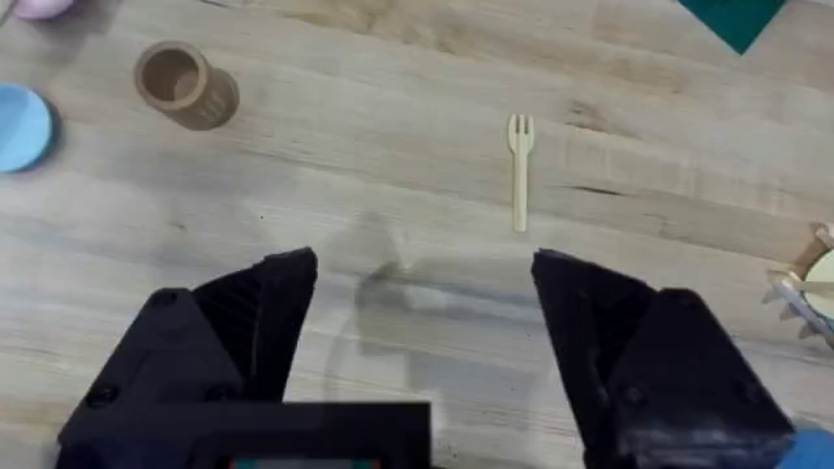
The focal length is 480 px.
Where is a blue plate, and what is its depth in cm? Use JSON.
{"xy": [28, 124], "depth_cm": 41.7}
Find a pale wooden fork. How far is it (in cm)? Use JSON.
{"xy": [523, 124], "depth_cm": 45.5}
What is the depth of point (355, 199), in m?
0.439
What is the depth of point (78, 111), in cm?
42.8
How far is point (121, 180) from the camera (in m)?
0.426
